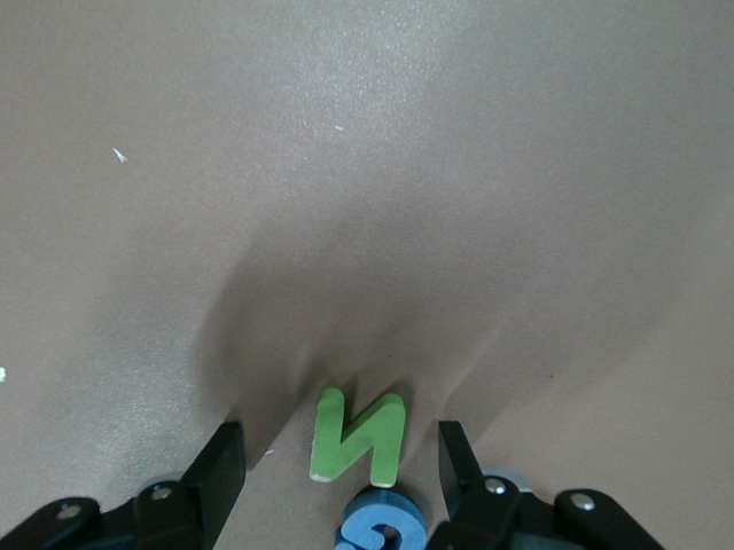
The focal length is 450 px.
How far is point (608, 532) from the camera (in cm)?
9.1
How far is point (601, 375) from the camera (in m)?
0.16
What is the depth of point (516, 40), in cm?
13.5
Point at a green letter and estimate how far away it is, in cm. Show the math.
Position in the image: (379, 429)
Endpoints: (314, 433), (401, 441)
Span in pixels = sqrt((401 - 314)**2 + (441 - 433)**2) = 87 px
True span ~ 2.9 cm
Distance from the camera = focal length * true span / span in pixels = 450 * 2.9 / 87 = 15.0 cm
